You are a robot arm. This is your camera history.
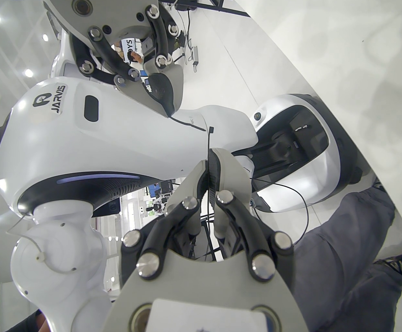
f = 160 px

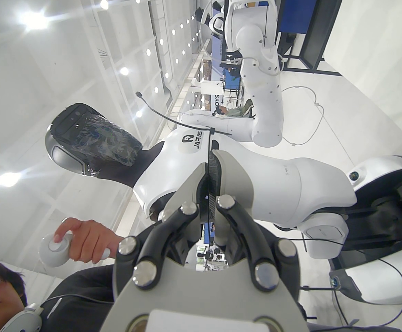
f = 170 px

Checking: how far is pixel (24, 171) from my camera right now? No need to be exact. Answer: 2.30 m
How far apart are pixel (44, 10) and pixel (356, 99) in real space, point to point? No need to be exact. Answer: 4.12 m
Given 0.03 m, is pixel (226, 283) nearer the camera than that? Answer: No
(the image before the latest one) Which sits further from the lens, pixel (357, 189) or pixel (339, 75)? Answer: Pixel (357, 189)
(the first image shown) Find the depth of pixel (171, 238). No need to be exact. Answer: 0.07 m
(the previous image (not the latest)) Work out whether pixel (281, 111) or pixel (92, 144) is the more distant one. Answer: Pixel (281, 111)
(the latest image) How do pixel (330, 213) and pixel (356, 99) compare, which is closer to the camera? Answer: Pixel (330, 213)
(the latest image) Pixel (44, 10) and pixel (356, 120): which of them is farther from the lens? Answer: Pixel (44, 10)
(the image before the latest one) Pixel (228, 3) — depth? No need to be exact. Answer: 1.40 m
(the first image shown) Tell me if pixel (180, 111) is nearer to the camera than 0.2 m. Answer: No
